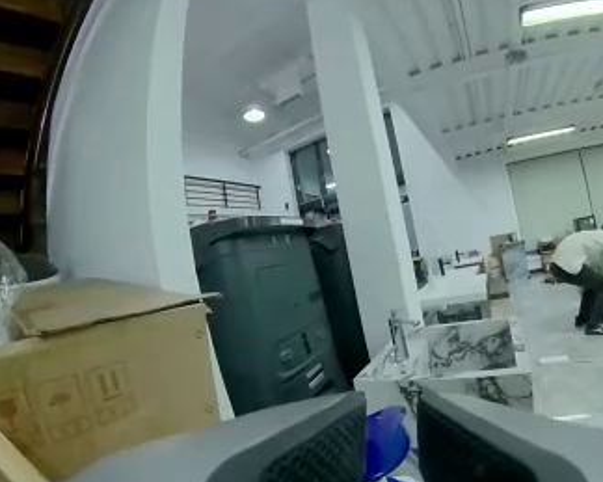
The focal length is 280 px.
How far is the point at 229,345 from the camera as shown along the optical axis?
88.7cm

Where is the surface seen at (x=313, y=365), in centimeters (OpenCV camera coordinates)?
(3.0, 47.6, 103.5)

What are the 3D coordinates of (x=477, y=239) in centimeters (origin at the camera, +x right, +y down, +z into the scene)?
(279.5, -5.0, 391.6)

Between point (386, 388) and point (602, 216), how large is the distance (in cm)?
505.7

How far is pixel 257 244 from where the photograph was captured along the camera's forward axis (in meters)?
0.997

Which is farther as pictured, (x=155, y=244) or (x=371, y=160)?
(x=371, y=160)

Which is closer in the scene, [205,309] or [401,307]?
[205,309]

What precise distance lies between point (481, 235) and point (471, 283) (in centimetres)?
283.5

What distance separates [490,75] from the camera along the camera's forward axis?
235.3 cm

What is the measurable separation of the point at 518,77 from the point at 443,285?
8.844ft

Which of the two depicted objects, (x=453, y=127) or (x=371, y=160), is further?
(x=453, y=127)

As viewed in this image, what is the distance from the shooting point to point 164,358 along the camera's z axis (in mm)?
370

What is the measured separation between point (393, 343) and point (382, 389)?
0.706ft

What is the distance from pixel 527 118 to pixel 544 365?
3.683 metres

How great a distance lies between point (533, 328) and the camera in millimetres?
2207

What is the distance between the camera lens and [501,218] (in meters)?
3.877

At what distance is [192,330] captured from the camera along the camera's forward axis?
41.1 cm

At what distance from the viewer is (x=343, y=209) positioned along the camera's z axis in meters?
1.290

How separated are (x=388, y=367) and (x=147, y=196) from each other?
2.601ft

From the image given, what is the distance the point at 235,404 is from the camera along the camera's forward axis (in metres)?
0.862

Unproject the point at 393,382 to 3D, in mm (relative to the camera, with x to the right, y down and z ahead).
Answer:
(215, 360, 631)

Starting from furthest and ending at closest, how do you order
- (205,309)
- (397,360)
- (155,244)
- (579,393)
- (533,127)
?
1. (533,127)
2. (579,393)
3. (397,360)
4. (155,244)
5. (205,309)

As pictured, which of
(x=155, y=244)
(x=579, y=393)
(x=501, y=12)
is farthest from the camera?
(x=501, y=12)
